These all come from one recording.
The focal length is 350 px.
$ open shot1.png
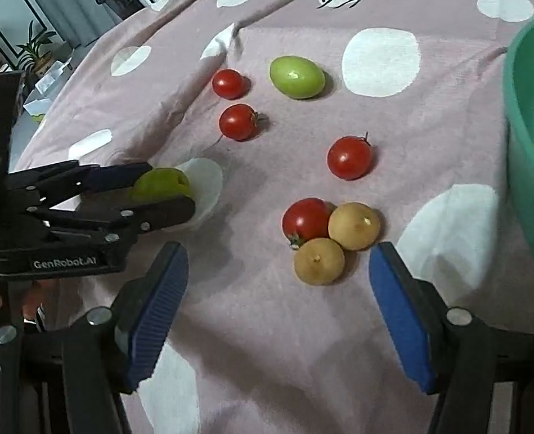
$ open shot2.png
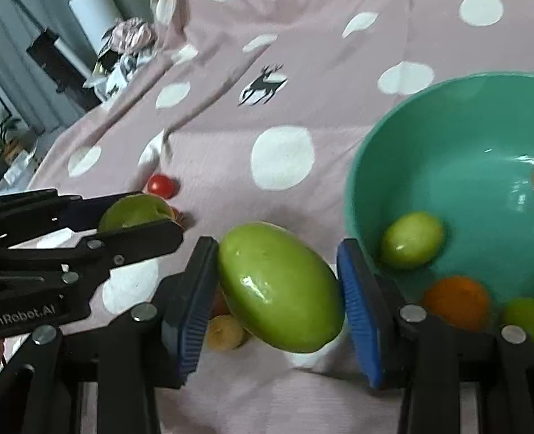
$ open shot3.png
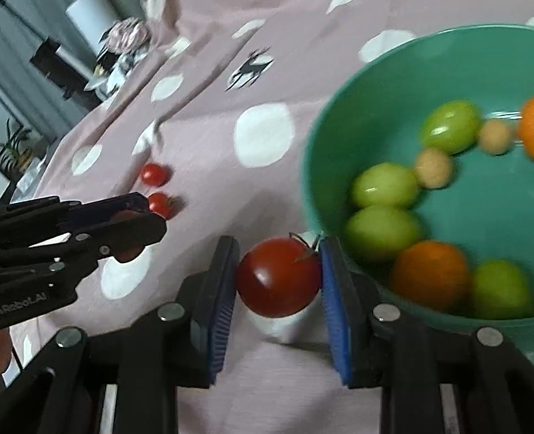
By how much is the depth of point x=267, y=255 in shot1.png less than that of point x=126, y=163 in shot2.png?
25.0 centimetres
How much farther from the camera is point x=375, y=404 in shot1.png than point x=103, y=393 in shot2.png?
6.8 centimetres
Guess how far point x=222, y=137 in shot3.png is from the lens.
Around 35.8 centimetres
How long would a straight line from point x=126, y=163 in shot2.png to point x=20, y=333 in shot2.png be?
Around 40.0 centimetres
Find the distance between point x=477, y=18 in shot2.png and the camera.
Around 35.9 centimetres
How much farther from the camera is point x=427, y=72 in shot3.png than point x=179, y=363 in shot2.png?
14.0 centimetres
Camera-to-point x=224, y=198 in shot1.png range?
Around 25.4 centimetres
